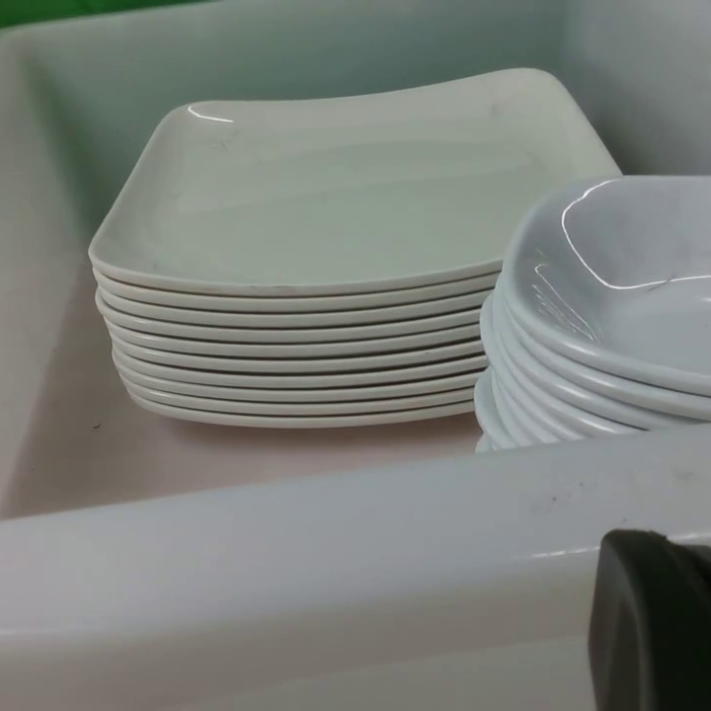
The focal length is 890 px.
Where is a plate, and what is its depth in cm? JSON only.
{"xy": [353, 194], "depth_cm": 46.7}
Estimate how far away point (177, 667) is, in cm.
13.2
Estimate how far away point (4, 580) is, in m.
0.135
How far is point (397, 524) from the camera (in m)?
0.138
